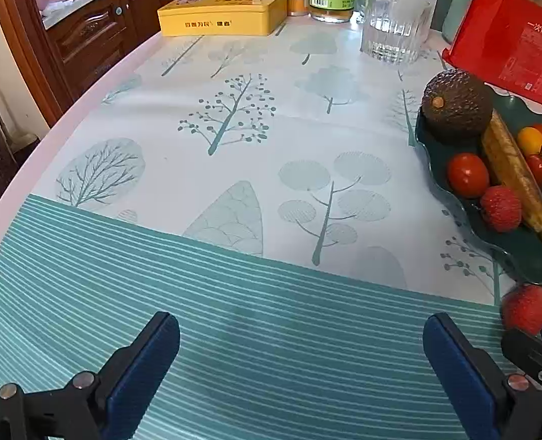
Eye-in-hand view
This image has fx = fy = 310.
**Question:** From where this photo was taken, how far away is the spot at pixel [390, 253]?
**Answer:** 18.5 cm

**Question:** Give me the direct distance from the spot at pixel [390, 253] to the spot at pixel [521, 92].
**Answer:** 35.8 cm

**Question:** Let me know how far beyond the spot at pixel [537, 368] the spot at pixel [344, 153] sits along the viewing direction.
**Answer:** 14.1 cm

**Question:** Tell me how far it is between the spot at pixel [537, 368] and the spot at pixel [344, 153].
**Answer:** 20.0 cm

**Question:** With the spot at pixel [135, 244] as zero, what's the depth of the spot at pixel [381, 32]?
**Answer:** 10.4 cm

